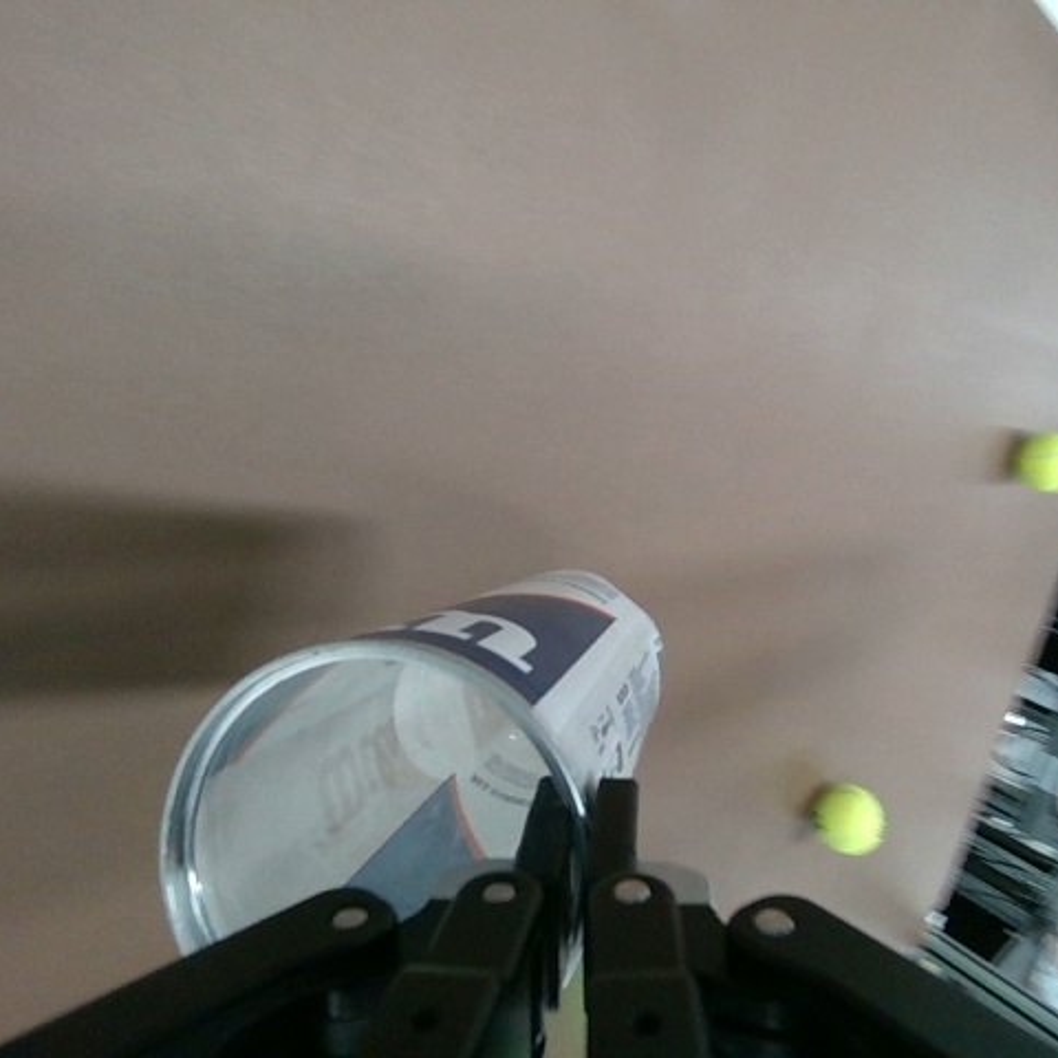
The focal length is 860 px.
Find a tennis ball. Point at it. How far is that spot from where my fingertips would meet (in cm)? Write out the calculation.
Where the fingertips would meet: pixel (585, 861), depth ≈ 16.4 cm
Tennis ball: pixel (849, 816), depth ≈ 84.8 cm
Forward = object depth − fingertip depth = 84.8 − 16.4 = 68.4 cm
Right of the fingertips ≈ 22.0 cm
Down from the fingertips ≈ 21.5 cm
Total distance = √(forward² + right² + down²) = √(68.4² + 22.0² + 21.5²) = 75.0 cm
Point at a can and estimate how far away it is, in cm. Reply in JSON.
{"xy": [375, 761], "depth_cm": 20.7}
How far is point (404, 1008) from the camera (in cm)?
9.0
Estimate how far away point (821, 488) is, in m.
0.670
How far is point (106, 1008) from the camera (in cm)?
9.5
